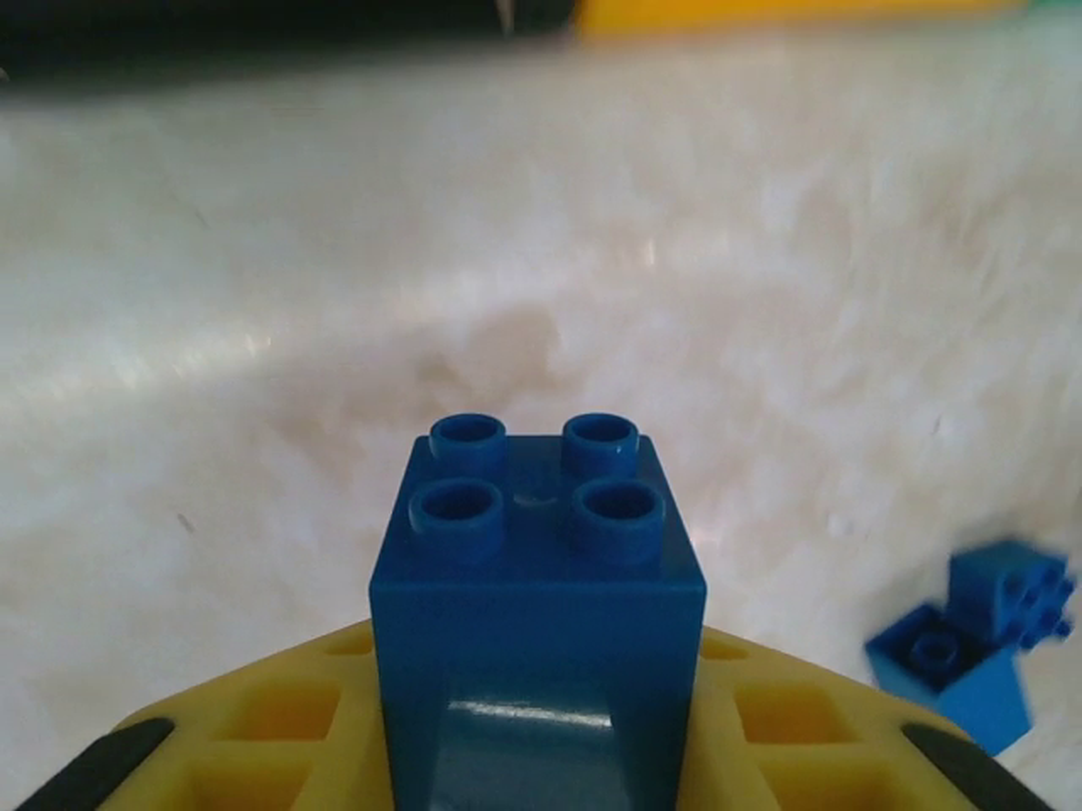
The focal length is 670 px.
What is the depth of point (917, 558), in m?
0.234
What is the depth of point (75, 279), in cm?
14.7
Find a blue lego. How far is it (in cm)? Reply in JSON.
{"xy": [1011, 587], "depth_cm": 22.3}
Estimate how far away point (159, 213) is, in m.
0.149
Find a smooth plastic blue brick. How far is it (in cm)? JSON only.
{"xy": [538, 587], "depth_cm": 6.4}
